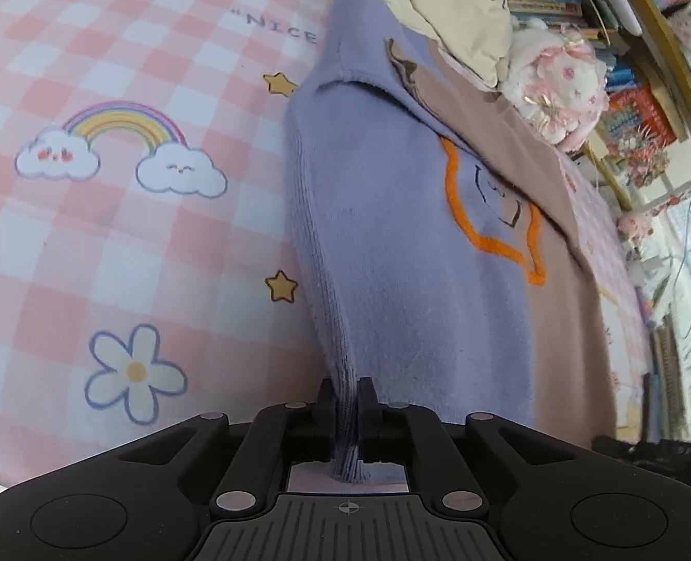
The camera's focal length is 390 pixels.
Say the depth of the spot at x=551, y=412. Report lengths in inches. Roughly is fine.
10 in
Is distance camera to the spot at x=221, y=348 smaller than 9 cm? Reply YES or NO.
NO
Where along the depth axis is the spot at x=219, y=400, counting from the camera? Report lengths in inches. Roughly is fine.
5 in
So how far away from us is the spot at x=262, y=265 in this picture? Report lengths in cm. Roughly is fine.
17 cm
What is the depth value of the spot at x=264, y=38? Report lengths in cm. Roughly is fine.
24 cm
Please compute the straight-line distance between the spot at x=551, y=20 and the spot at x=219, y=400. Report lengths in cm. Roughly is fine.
72 cm
